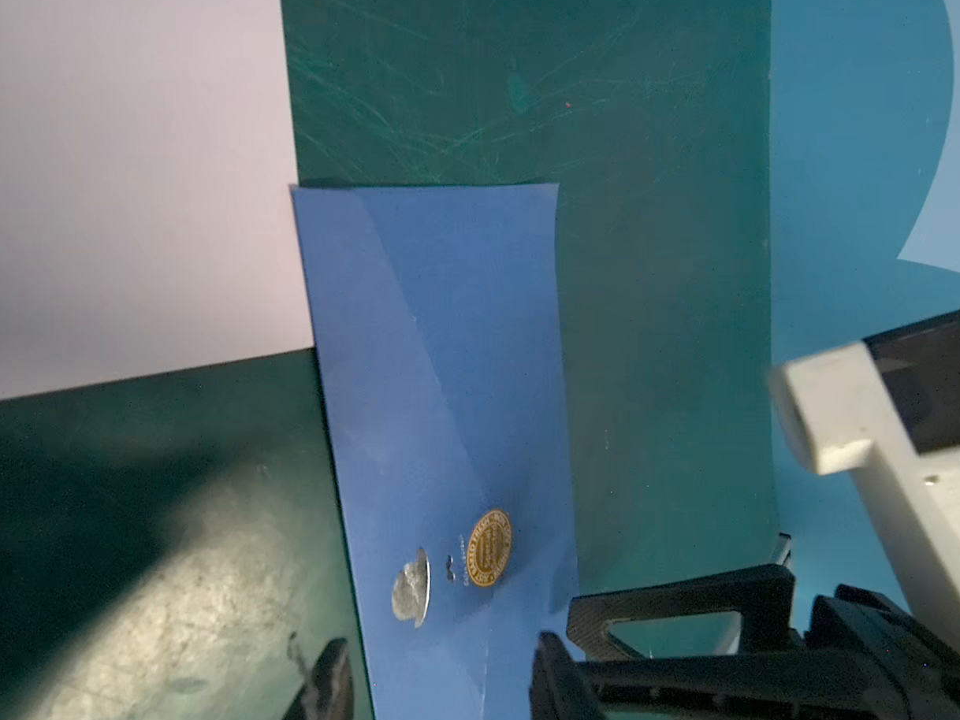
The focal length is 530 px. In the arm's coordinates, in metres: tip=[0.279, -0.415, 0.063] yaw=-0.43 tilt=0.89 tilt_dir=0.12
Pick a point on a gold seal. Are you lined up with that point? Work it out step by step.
Gold seal: at (487, 554)
Where the gripper would land if lowered straight down: (293, 557)
Offset right in the picture ≈ 0.074 m
Offset up in the picture ≈ -0.022 m
Picture right, in the arm's axes = (cos(yaw), sin(yaw)) = (cos(-0.43), sin(-0.43)) = (0.909, -0.417)
Picture up, in the arm's axes = (-sin(yaw), cos(yaw)) = (0.417, 0.909)
Move = offset right × picture right + offset up × picture up = 0.074 × (0.909, -0.417) + (-0.022) × (0.417, 0.909) = (0.058, -0.051) m
Target = tip + move = (0.279, -0.415) + (0.058, -0.051) = (0.337, -0.466) m
Distance to move = √(0.058² + (-0.051)²) = 0.077 m
Lined up (within 0.02 m)? 0.077 ≥ 0.02, so no
